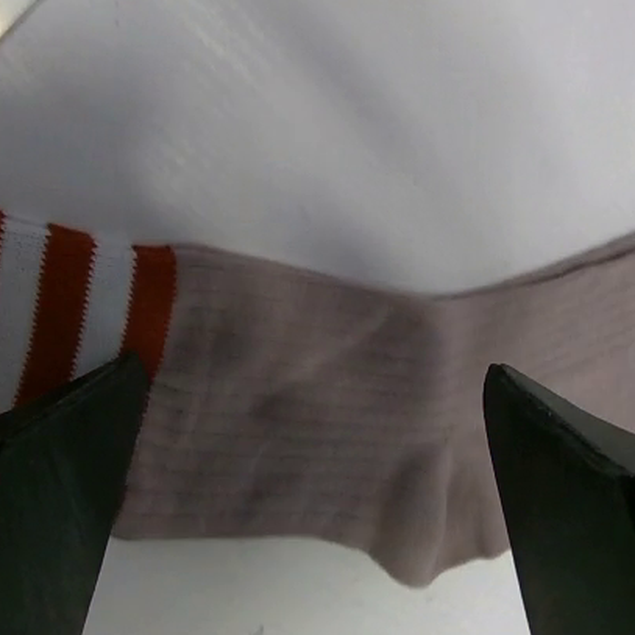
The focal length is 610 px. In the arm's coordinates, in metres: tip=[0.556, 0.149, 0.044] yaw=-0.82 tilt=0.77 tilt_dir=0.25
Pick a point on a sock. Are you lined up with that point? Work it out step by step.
Sock: at (315, 400)
Where the gripper would land if it went straight down: (291, 357)
Gap right in the picture ≈ 0.007 m
Gap up in the picture ≈ -0.013 m
Picture right, in the arm's axes = (cos(yaw), sin(yaw)) = (cos(-0.82), sin(-0.82)) = (0.682, -0.731)
Picture up, in the arm's axes = (-sin(yaw), cos(yaw)) = (0.731, 0.682)
Move = gap right · picture right + gap up · picture up = 0.007 · (0.682, -0.731) + (-0.013) · (0.731, 0.682) = (-0.005, -0.014) m
Target = tip + move = (0.556, 0.149) + (-0.005, -0.014) = (0.551, 0.135) m
Distance to move = √((-0.005)² + (-0.014)²) = 0.015 m
Lined up (within 0.02 m)? 0.015 < 0.02, so yes
